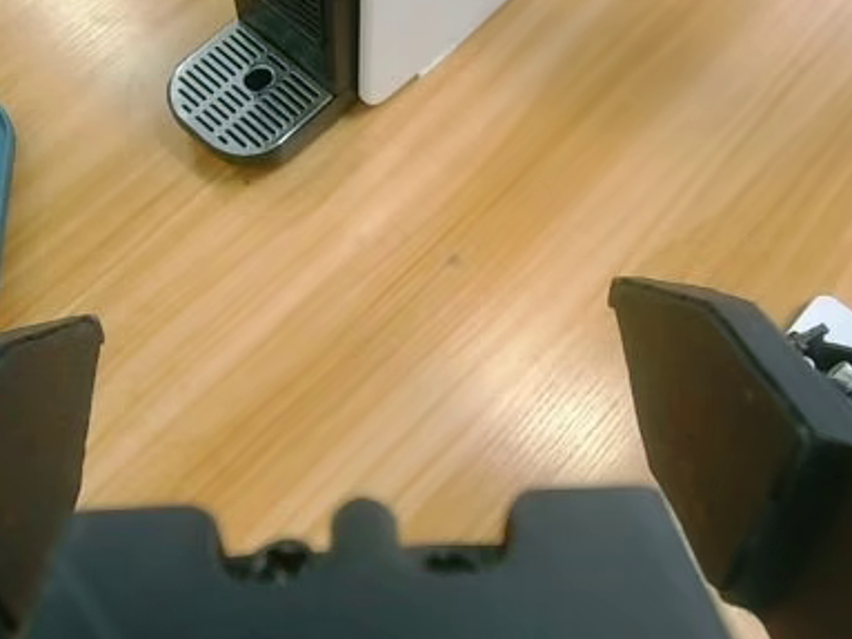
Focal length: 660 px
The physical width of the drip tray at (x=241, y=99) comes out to 8.8 centimetres.
